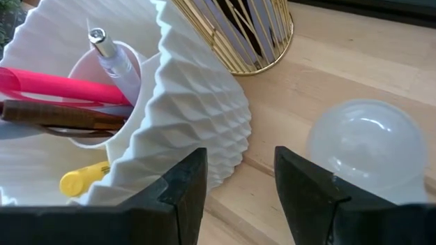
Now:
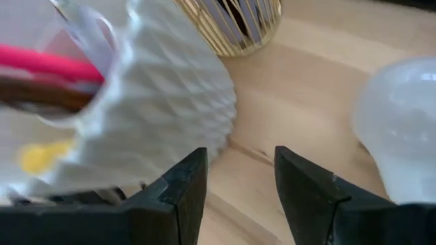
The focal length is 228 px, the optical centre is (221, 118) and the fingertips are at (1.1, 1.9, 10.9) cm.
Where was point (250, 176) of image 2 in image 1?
[263, 192]
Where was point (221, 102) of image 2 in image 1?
[237, 122]
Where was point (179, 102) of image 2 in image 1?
[200, 125]
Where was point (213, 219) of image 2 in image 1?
[225, 231]
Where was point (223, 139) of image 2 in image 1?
[239, 156]
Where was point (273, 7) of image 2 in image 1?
[286, 27]
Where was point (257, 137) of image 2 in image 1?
[271, 153]
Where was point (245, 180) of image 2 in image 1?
[257, 194]
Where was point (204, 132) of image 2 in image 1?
[221, 151]
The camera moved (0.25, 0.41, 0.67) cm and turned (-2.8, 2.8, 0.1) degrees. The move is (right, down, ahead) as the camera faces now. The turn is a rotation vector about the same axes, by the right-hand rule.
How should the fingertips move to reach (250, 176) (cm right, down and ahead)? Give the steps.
In image 1: (263, 192)
Lens distortion: small
Corrected for the turn = (263, 192) rotated by (2.8, -2.8, -0.1) degrees = (251, 179)
Disparity in y = 179 - 176 = 3 px, too small to triangulate
Depth ≈ 17.5 cm
Right of the camera = (x - centre x) * depth / focal length = (250 - 221) * 17.5 / 228 = 2.2 cm
Down from the camera = (y - centre y) * depth / focal length = (176 - 118) * 17.5 / 228 = 4.5 cm
From the fingertips = (right, down, depth) - fingertips = (2.2, 4.5, 17.5) - (1.1, 1.9, 10.9) = (1.1, 2.6, 6.6) cm
If I closed now, would that point be between the fingertips? no
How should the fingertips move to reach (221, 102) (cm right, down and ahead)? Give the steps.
In image 1: (237, 122)
Lens distortion: small
Corrected for the turn = (237, 122) rotated by (2.8, -2.8, -0.1) degrees = (226, 111)
Disparity in y = 111 - 102 = 9 px, too small to triangulate
Depth ≈ 15.0 cm
Right of the camera = (x - centre x) * depth / focal length = (221 - 221) * 15.0 / 228 = 0.0 cm
Down from the camera = (y - centre y) * depth / focal length = (102 - 118) * 15.0 / 228 = -1.1 cm
From the fingertips = (right, down, depth) - fingertips = (0.0, -1.1, 15.0) - (1.1, 1.9, 10.9) = (-1.1, -3.0, 4.1) cm
If I closed now, would that point be between the fingertips? no
